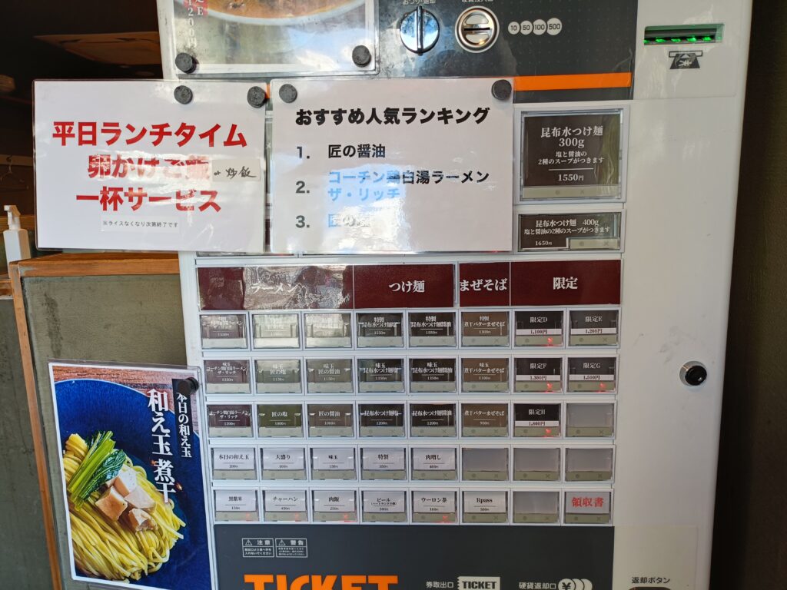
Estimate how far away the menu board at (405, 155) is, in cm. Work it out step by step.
Endpoints: (269, 166), (513, 166)
True size ≈ 30.6 cm
Size in pixels = 513 - 269 = 244 px
Focal length ≈ 570 px
Distance = focal length × true size / size in pixels = 570 × 30.6 / 244 = 71.5 cm
